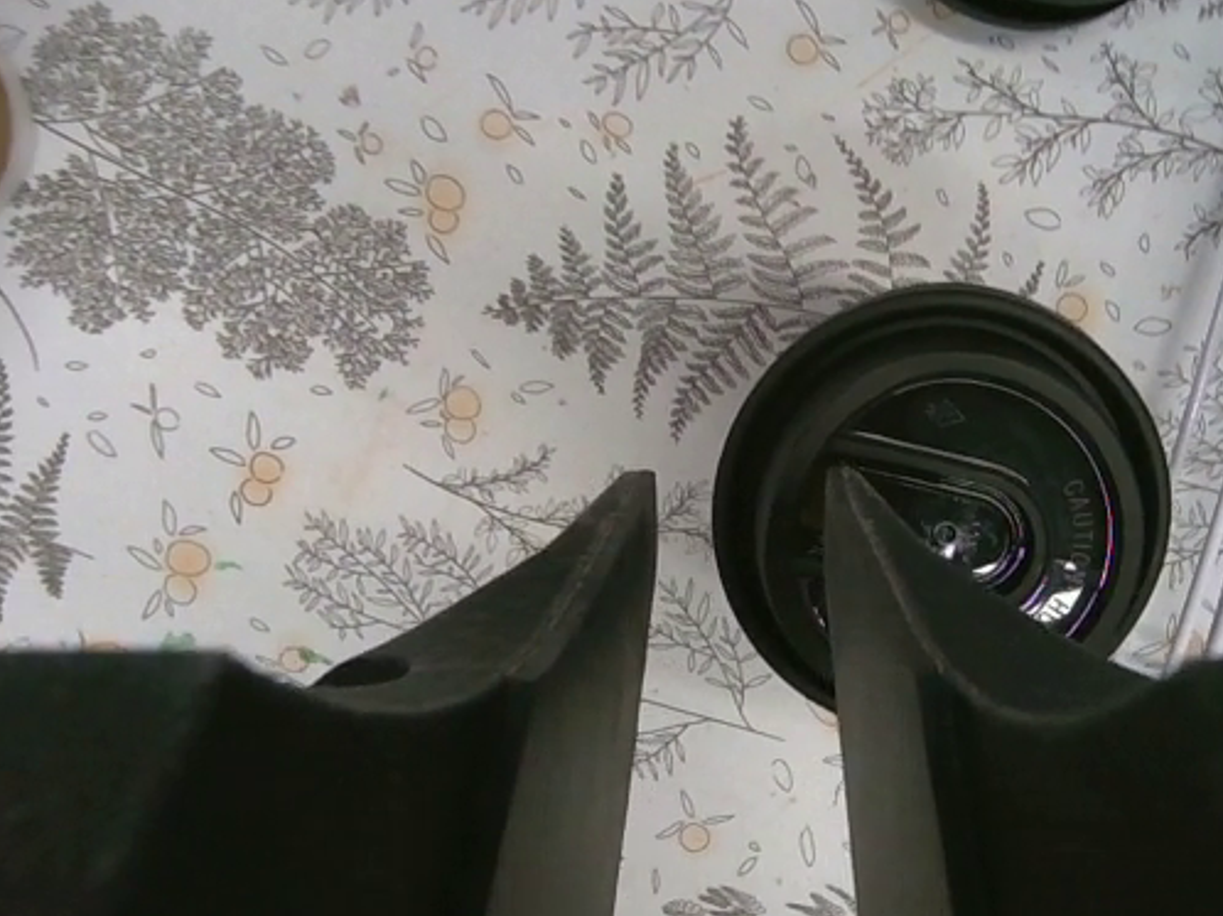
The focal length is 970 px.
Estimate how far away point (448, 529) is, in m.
0.283
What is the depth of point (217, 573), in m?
0.283
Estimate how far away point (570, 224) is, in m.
0.273
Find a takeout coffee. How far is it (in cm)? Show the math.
Pixel: (993, 421)
Endpoints: (712, 530), (1160, 441)
Size in pixels = √((1160 - 712)² + (530 - 441)²) = 457 px
Actual size ≈ 8.6 cm
Depth = focal length × actual size / size in pixels = 970 × 8.6 / 457 = 18.3 cm
